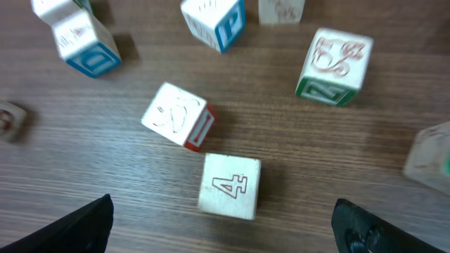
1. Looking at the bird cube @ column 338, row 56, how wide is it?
Approximately 3.1 centimetres.
